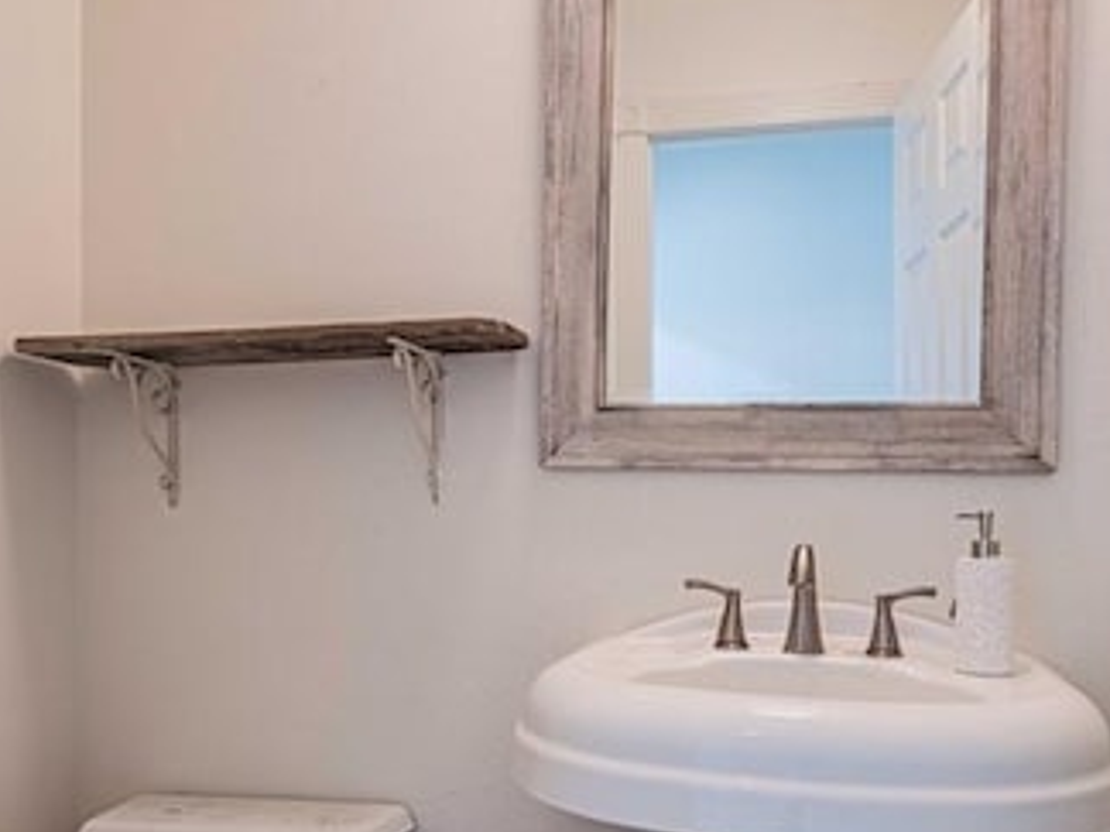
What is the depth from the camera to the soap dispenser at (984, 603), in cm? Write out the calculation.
Edges: (979, 508), (987, 676)
True span across the line of sight: about 19.7 cm
Apparent span = sqrt((987 - 979)^2 + (676 - 508)^2) = 168 px
Focal length: about 1050 px
Depth = focal length * true span / apparent span = 1050 * 19.7 / 168 = 123.1 cm
